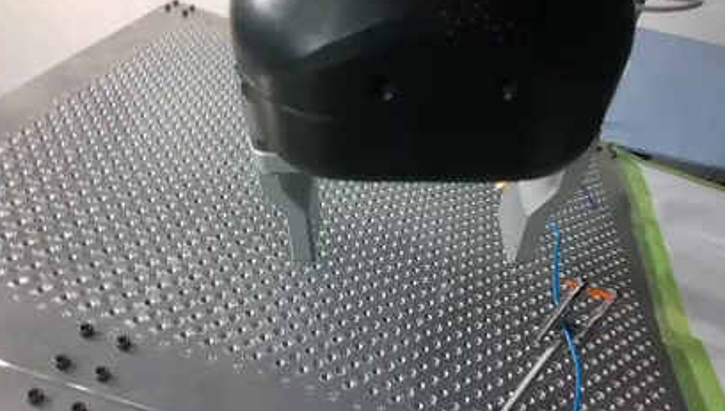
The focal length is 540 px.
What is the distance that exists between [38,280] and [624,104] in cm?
103.0

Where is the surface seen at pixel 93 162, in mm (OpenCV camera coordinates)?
(-282, -45, 577)

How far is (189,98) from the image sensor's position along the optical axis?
0.726m

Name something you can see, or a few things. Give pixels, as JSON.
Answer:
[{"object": "blue cable", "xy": [557, 274]}, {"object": "orange-tipped clip", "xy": [597, 294]}]

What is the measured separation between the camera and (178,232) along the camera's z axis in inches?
20.81

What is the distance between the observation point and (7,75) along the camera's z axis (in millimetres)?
1792

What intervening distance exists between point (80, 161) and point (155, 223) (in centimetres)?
12.0

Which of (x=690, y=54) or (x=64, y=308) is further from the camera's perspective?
(x=690, y=54)

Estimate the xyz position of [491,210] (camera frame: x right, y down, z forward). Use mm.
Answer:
(167, 7, 697)

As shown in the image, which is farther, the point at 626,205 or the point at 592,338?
the point at 626,205

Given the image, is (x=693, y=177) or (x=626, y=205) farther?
(x=693, y=177)

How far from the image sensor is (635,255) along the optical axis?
2.295 ft

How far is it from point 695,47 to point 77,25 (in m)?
1.690

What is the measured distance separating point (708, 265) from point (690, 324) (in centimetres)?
16.8

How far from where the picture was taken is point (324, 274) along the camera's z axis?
1.749ft

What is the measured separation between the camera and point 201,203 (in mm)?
569

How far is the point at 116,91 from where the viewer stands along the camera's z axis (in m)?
0.694

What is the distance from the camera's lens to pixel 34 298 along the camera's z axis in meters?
0.433
